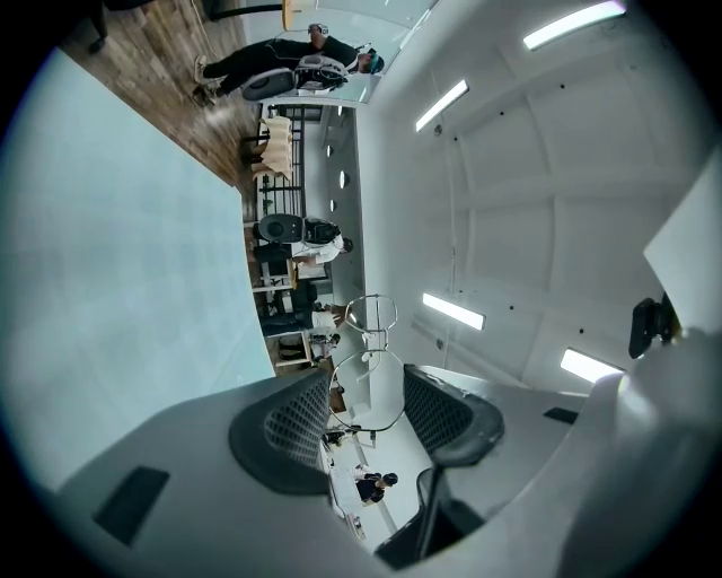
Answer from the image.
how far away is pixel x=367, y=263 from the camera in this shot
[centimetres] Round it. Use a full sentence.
Pixel x=367, y=263 sits 357 cm from the camera.
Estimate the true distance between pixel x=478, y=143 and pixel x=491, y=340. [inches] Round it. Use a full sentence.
The vector from pixel x=478, y=143 to pixel x=491, y=340 has a length of 134 in.
